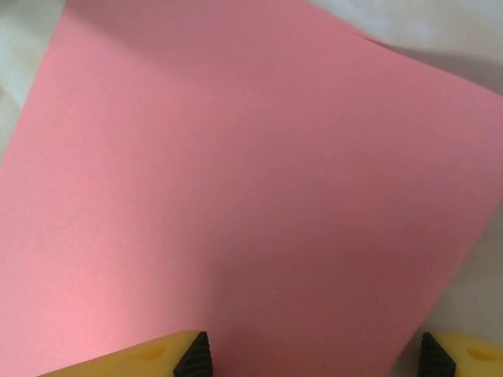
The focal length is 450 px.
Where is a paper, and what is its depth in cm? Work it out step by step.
Location: (258, 167)
Edges: (12, 142), (405, 345)
Size in pixels = √((405 − 12)² + (345 − 142)²) = 442 px
Actual size ≈ 9.7 cm
Distance from the camera = focal length × actual size / size in pixels = 450 × 9.7 / 442 = 9.9 cm
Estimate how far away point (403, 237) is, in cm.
8.8
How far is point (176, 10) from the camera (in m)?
0.09
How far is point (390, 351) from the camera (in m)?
0.09
